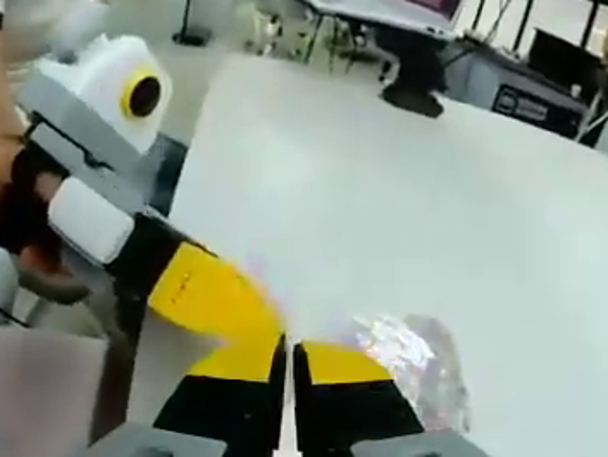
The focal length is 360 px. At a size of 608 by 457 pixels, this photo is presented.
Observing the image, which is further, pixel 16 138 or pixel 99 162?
pixel 99 162

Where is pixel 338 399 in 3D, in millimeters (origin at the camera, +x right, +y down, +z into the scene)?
(9, 40, 80)

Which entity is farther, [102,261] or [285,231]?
[285,231]

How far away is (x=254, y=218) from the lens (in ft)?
0.83

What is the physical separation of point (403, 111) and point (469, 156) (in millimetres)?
130

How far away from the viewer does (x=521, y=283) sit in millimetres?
265

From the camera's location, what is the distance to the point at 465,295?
24.1 centimetres

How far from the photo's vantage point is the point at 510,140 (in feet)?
1.84

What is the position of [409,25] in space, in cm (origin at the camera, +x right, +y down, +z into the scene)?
(17.0, -30.8, 48.7)

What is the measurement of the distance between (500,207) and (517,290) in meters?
0.13

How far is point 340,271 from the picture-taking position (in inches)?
9.22

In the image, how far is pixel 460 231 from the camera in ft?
0.99

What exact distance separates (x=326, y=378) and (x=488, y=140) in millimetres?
547

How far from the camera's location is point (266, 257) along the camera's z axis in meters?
0.23

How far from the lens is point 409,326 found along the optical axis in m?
0.21

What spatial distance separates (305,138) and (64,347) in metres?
0.32

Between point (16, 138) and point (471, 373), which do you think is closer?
point (16, 138)

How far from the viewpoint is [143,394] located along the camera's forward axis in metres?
0.14

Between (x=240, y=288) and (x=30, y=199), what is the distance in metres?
0.10

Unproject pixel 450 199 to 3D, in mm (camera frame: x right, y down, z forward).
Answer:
(145, -25, 342)

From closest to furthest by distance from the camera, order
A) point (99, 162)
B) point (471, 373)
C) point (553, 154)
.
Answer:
point (99, 162) < point (471, 373) < point (553, 154)

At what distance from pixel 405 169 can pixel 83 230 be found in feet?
1.05

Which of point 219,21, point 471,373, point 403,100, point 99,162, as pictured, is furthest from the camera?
point 219,21
